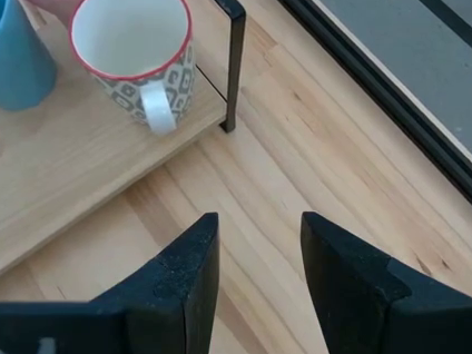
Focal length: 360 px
Tell me the x, y and z of the handle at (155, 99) as seen from the camera, in meters, with x right, y down, z forward.
=> -0.051, -0.043, 0.241
Locate the patterned white mug relative to the gripper fingertips. Express the answer as x, y, z in meters on the camera axes x right, y down, z forward.
=> -0.089, -0.123, 0.168
